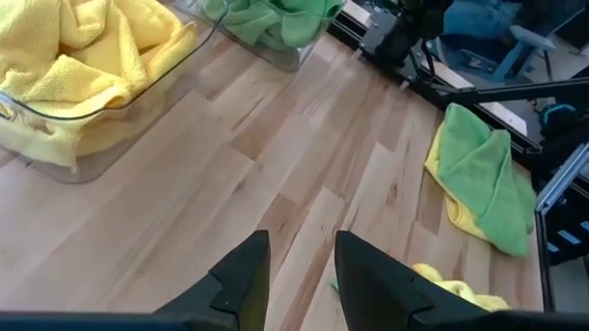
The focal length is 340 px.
The axial distance from the jaws to the wider basket @ column 126, row 119 is 223 millimeters.
For the fingers to line up with the wider basket @ column 126, row 119, the hand should shift 152 millimeters left.
